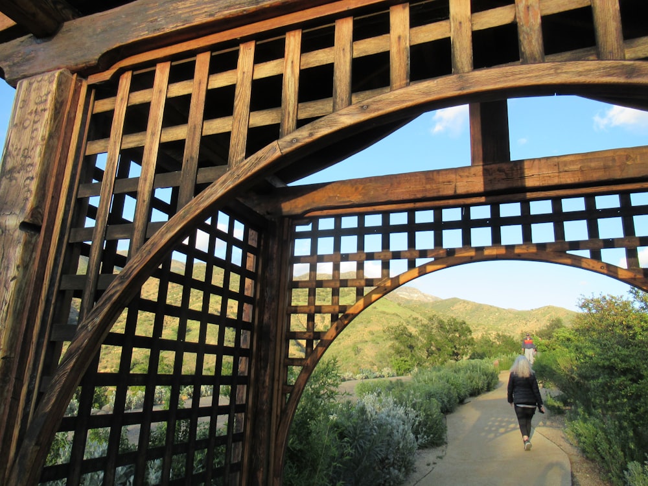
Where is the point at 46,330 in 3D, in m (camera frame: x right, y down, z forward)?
(-1.23, 0.39, 2.13)

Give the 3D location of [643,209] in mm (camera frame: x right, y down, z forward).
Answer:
(2010, -210, 3014)

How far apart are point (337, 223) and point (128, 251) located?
187 cm

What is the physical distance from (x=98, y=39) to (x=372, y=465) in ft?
15.2

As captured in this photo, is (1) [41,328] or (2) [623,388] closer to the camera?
(1) [41,328]

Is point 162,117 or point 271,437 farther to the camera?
point 271,437

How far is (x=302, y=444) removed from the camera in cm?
430

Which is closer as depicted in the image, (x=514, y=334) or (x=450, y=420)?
(x=450, y=420)

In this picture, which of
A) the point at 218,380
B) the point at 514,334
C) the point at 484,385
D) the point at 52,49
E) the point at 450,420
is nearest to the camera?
the point at 52,49

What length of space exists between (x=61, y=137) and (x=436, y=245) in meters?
2.40

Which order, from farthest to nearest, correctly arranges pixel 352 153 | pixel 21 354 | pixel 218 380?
pixel 352 153
pixel 218 380
pixel 21 354

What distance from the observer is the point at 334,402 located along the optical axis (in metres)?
5.73

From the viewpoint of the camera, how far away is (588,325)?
28.6ft

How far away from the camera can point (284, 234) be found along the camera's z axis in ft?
12.5

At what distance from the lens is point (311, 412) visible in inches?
180

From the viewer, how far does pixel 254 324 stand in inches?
142

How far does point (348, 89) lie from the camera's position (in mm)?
1788

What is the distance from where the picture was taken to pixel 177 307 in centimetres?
281

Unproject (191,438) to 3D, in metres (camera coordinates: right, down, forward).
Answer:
(-0.80, 1.18, 2.90)

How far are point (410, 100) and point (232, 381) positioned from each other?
7.99 ft

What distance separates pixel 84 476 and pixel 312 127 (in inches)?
126

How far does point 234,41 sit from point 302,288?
2.05 m

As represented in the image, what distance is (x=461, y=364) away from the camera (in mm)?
13258
